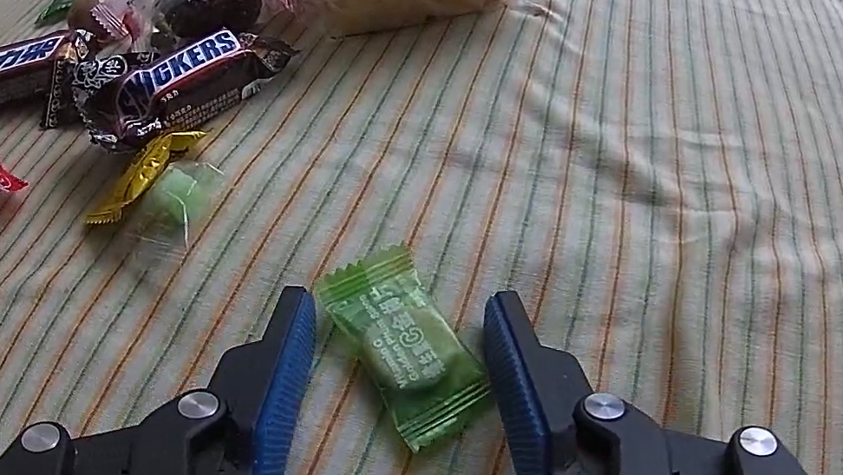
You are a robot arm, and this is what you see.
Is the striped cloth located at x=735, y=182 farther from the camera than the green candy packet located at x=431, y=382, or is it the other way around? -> The striped cloth
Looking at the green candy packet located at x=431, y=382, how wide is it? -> 2.1 centimetres
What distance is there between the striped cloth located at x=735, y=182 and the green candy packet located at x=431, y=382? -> 11.8 centimetres
